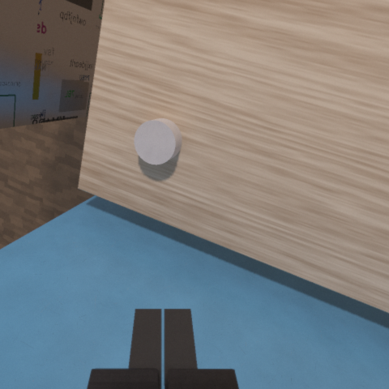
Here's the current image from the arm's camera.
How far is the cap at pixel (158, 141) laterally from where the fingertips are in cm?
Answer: 0.6 cm to the left
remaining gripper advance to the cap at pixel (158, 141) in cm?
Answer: 30.0 cm
